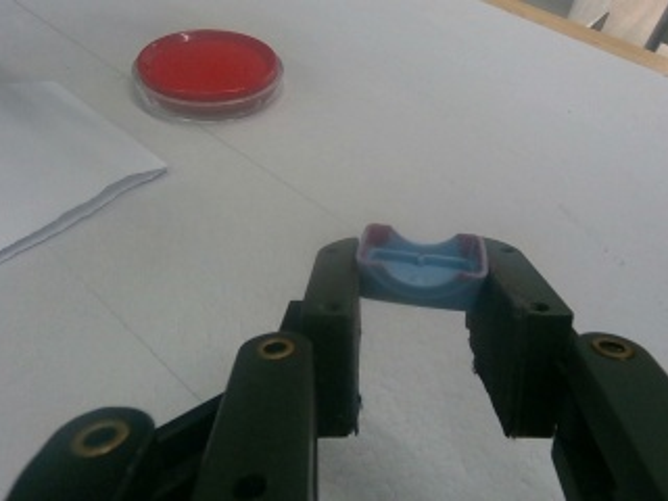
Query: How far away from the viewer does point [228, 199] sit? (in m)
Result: Roughly 0.207 metres.
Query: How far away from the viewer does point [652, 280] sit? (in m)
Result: Roughly 0.189 metres.
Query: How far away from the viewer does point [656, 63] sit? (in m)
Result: Roughly 0.376 metres.
